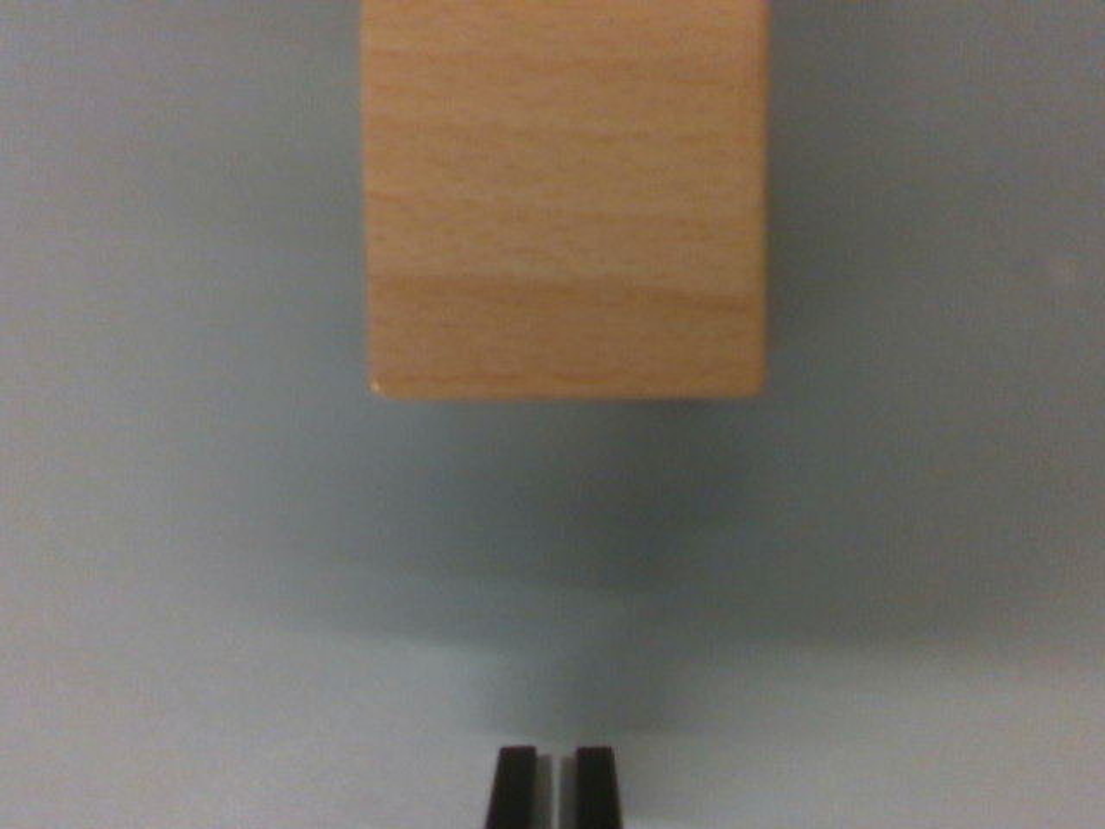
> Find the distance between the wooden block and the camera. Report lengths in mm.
roughly 116 mm
